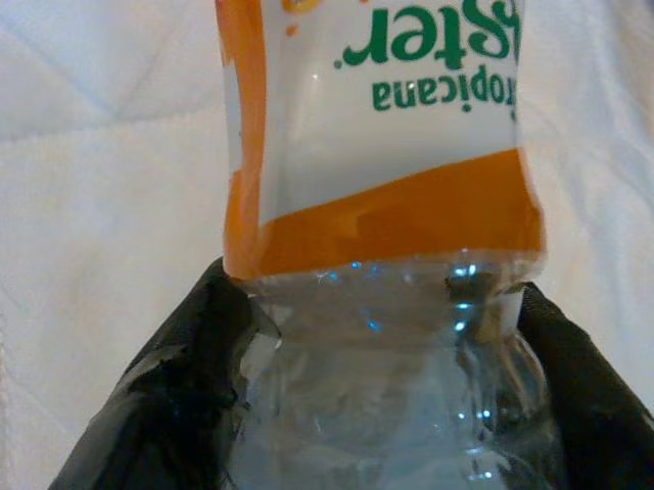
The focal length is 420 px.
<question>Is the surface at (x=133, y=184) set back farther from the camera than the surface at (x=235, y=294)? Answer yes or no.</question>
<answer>yes</answer>
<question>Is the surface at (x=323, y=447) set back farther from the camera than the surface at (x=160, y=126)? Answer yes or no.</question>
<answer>no</answer>
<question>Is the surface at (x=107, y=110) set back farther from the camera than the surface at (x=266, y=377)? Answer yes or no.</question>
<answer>yes</answer>
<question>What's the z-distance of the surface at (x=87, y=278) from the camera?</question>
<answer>0.111 m</answer>
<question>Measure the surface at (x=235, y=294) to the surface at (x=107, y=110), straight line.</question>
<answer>0.081 m</answer>
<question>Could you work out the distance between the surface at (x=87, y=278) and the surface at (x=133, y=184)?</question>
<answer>0.028 m</answer>
